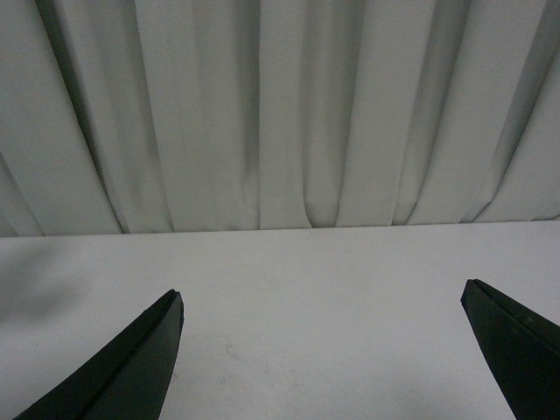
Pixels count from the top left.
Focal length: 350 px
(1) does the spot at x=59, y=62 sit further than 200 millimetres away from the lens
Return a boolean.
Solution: True
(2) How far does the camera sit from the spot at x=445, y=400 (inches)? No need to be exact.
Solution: 13 inches
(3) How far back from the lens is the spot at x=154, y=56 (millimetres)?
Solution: 429 millimetres
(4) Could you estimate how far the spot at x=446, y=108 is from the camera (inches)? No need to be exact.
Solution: 19 inches
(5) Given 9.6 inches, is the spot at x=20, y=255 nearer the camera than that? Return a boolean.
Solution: False
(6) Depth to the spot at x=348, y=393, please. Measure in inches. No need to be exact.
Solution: 14 inches
